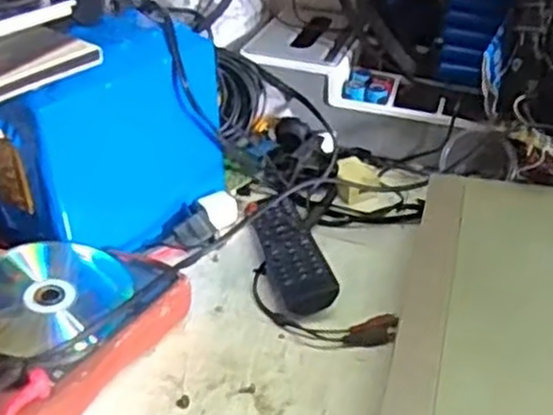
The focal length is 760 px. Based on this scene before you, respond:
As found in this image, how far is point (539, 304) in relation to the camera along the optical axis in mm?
533

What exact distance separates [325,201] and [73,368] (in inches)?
11.36

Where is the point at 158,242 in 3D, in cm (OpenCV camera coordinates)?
(-10.3, 3.0, 67.2)

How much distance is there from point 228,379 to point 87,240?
0.167 meters

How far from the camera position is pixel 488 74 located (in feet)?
2.228

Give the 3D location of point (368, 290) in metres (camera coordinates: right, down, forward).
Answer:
(0.074, 0.067, 0.614)

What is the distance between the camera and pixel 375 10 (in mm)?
802

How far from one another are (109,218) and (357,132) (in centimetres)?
27.6

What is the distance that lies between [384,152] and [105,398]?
0.381 m

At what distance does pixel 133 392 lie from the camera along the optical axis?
538 millimetres

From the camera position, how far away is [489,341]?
49.9 centimetres

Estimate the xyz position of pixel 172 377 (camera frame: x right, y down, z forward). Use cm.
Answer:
(-7.4, 12.1, 54.9)

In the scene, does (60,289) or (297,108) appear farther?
(297,108)

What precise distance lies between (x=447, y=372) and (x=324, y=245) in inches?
8.56

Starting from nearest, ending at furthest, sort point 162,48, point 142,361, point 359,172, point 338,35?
point 142,361
point 162,48
point 359,172
point 338,35

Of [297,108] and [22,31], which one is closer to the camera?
[22,31]

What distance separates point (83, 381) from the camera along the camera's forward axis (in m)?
0.506

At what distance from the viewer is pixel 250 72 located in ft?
2.534

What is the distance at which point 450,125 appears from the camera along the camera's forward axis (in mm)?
729

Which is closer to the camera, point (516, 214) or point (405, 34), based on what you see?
point (516, 214)

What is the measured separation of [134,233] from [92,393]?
16.9 centimetres

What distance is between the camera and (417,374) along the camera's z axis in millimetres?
473

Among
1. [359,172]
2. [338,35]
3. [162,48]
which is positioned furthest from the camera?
[338,35]
